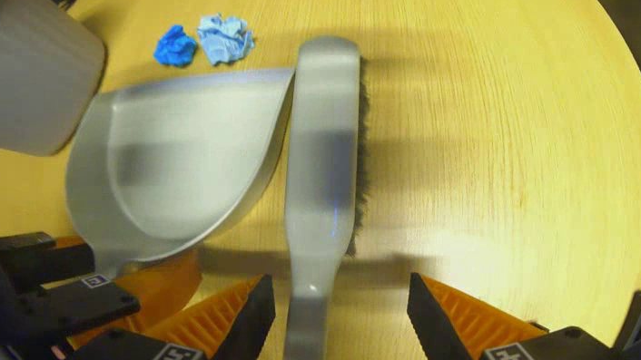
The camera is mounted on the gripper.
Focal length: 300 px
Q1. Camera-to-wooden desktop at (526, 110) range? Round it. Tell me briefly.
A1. Depth: 20 cm.

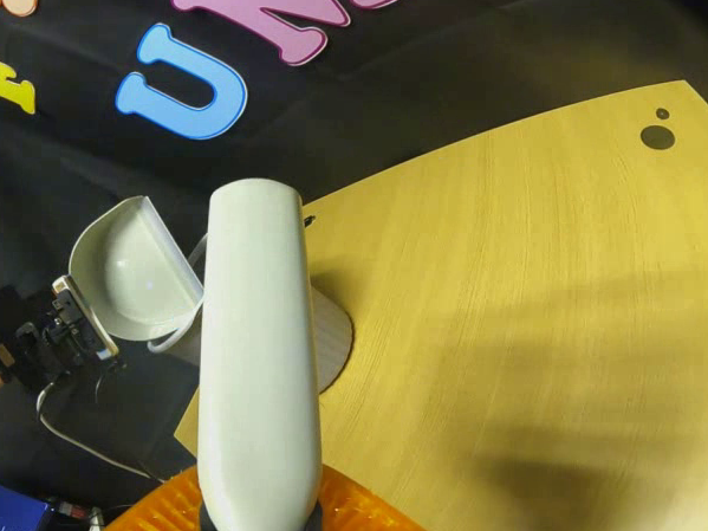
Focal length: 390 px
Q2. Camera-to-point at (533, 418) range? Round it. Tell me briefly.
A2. Depth: 31 cm.

